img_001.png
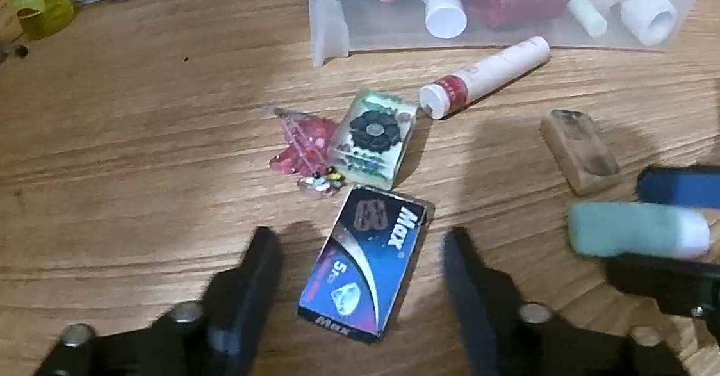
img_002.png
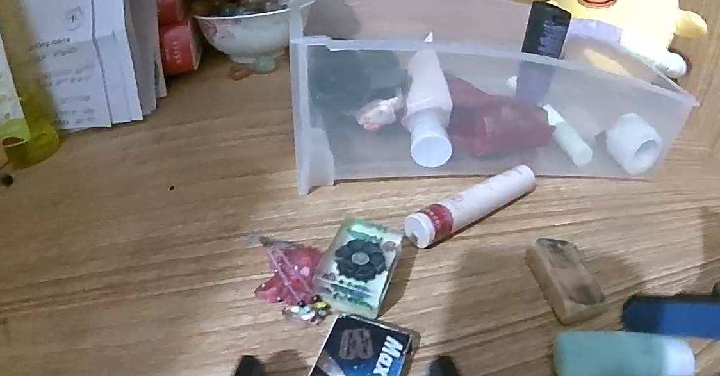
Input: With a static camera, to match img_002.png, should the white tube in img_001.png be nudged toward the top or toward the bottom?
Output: toward the bottom
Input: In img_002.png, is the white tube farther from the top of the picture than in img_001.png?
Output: yes
